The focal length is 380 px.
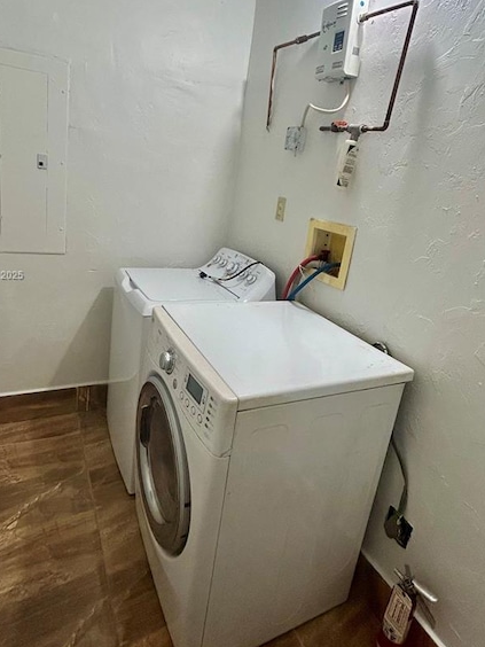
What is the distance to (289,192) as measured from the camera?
1627 millimetres

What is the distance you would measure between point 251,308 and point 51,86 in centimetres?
127

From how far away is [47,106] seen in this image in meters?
1.51

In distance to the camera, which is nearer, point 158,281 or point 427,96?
point 427,96

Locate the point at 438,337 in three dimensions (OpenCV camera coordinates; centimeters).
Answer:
(55, 3, 109)

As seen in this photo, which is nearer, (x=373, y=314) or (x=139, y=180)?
(x=373, y=314)

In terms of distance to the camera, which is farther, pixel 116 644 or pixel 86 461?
pixel 86 461

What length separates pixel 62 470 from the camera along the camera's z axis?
1.74 meters

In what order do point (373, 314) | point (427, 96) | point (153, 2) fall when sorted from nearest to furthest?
point (427, 96) < point (373, 314) < point (153, 2)

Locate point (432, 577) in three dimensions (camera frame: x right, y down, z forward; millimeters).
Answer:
(540, 706, 1189)

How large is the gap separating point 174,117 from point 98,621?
6.43ft

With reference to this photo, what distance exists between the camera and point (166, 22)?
1.59 metres

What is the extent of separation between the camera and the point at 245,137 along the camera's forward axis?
6.22ft

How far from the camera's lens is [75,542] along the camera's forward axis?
146 cm

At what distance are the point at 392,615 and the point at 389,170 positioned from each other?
1.31 metres

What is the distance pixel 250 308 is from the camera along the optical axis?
1.40 meters

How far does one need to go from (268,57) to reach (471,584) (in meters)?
2.08

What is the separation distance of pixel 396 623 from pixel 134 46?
7.56 ft

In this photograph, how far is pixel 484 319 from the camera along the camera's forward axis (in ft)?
3.18

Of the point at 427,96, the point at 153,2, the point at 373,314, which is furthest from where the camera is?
the point at 153,2

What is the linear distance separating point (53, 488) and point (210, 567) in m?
0.95

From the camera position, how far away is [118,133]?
168cm

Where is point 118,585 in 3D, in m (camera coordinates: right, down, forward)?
(-0.40, 0.83, 1.35)
